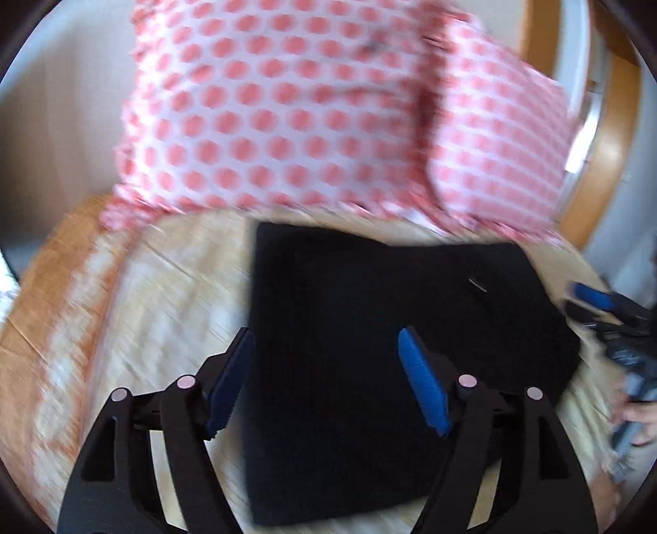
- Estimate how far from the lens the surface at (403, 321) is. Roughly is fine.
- 192 mm.
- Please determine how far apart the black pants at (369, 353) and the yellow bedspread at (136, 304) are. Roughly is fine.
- 217 mm.
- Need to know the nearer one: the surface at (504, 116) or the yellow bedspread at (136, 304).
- The yellow bedspread at (136, 304).
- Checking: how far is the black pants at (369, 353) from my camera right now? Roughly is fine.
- 173 mm.
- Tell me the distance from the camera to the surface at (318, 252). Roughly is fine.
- 229 mm.
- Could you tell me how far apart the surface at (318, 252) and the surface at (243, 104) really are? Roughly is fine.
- 205 mm.
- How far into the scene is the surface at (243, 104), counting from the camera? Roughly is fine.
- 245 mm.
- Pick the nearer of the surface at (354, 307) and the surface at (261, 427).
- The surface at (261, 427).
